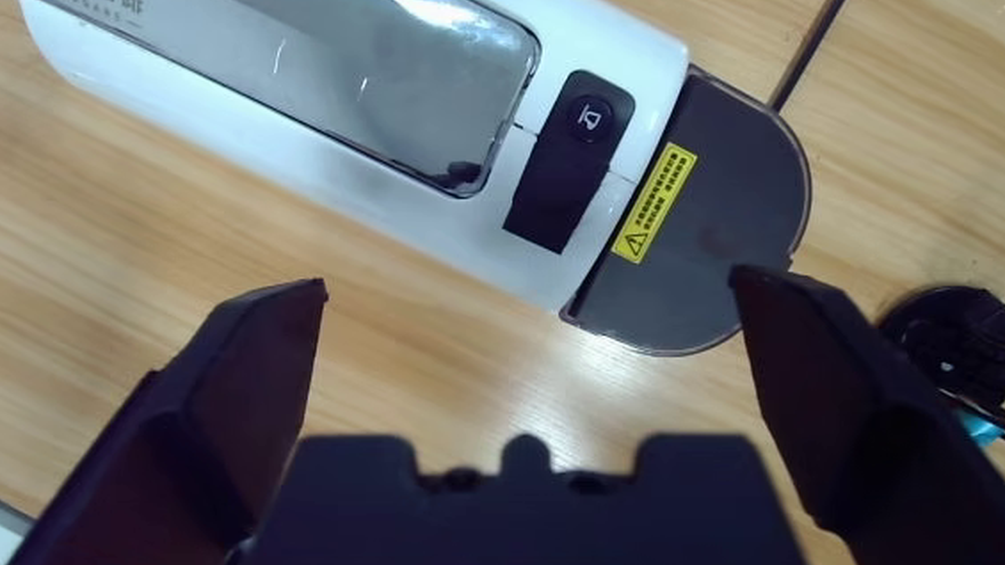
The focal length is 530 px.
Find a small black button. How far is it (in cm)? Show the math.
Position in the image: (589, 112)
Edge pixels: (590, 95), (590, 141)
Size in pixels = 141 − 95 = 46 px
True size ≈ 1.2 cm
Distance from the camera = focal length × true size ÷ size in pixels = 530 × 1.2 ÷ 46 = 13.8 cm
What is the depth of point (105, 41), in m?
0.15
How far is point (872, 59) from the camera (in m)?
0.34
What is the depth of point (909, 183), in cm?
35.4
